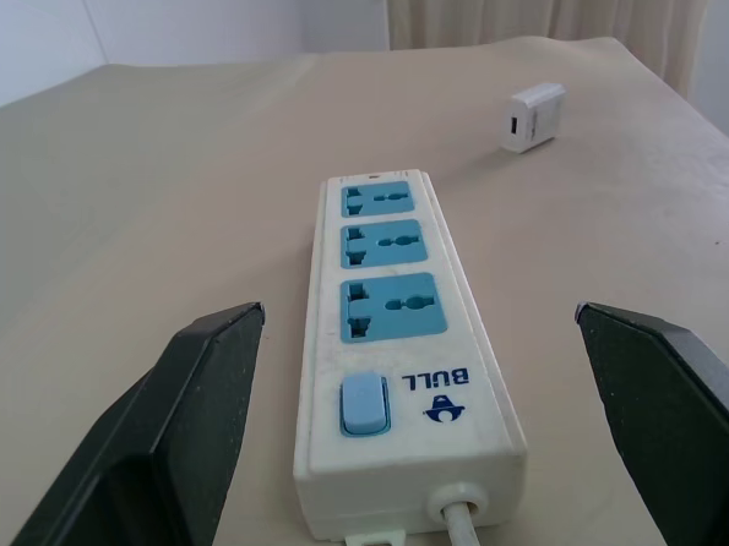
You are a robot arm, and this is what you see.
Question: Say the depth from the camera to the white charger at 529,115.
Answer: Around 312 millimetres.

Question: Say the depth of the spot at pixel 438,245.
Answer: Around 181 millimetres.

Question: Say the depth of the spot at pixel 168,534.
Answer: Around 65 millimetres.

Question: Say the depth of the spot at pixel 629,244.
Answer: Around 225 millimetres.

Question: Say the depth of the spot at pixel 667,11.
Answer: Around 1159 millimetres.

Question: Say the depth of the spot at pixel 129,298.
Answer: Around 228 millimetres.

